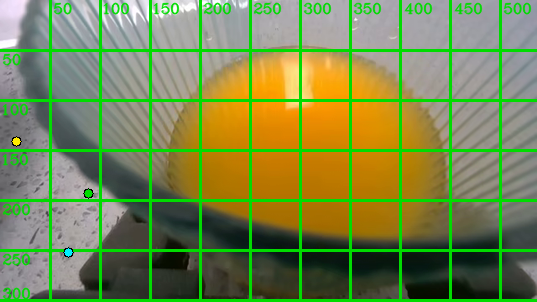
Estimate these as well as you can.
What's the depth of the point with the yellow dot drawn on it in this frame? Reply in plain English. About 15.9 centimetres.
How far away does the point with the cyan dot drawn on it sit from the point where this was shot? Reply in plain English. Looks like 12.4 centimetres.
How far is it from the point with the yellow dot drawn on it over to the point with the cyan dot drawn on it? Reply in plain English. Just about 8.4 centimetres.
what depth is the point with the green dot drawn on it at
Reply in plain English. The camera is 14.0 centimetres from the point with the green dot drawn on it.
